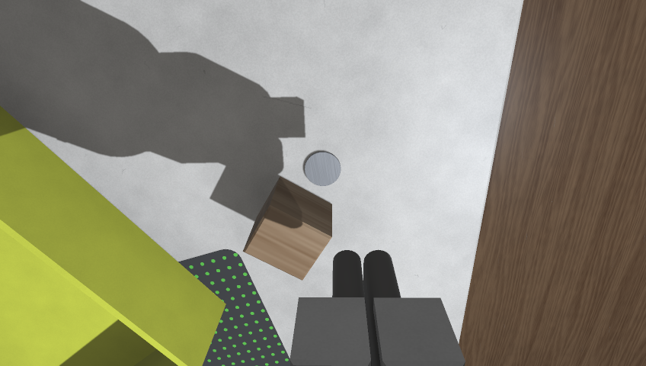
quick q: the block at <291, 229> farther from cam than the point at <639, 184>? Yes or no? No.
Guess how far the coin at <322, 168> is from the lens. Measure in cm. 22.4 centimeters.
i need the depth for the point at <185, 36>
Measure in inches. 7.8 inches.
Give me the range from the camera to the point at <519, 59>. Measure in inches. 36.0 inches.
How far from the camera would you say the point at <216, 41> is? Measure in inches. 7.9 inches.
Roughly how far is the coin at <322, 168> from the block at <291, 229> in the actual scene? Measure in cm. 4.8 centimeters.
